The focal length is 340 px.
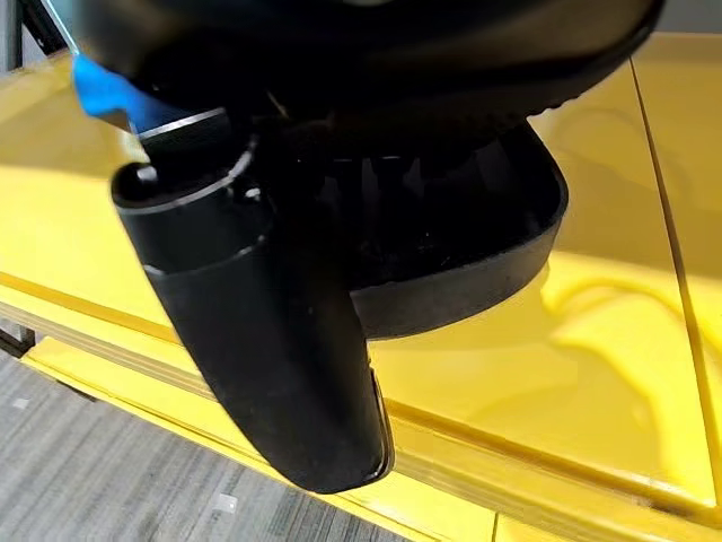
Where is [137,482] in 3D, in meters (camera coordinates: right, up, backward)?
(-0.474, -0.433, -0.726)

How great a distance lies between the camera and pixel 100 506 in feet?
2.300

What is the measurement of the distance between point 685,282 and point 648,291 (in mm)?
22

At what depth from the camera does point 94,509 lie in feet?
2.289

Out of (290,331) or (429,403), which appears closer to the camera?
(290,331)

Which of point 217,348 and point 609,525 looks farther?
point 609,525

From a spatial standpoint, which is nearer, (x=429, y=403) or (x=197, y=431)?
(x=429, y=403)

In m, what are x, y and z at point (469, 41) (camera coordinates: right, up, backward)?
(0.016, 0.033, -0.048)

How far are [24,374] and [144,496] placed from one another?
59.2 cm

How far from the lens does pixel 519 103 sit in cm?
5.8

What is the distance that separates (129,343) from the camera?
0.597 ft

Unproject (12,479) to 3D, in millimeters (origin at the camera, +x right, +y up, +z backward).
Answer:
(-785, -453, -754)

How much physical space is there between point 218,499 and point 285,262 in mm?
821

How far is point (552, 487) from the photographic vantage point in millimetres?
126

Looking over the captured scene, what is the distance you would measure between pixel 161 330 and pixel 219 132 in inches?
6.52

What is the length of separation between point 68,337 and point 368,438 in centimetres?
21.4

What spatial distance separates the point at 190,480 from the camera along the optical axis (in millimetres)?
719

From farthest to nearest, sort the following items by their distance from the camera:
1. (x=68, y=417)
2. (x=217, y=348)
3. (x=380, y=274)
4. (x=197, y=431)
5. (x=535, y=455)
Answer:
(x=68, y=417) → (x=197, y=431) → (x=535, y=455) → (x=380, y=274) → (x=217, y=348)

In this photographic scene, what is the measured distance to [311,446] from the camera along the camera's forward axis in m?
0.073

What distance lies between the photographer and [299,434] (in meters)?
0.071

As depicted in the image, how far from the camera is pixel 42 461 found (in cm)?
77.7

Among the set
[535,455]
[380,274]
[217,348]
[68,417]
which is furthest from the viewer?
[68,417]

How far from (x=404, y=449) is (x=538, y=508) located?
0.051 metres
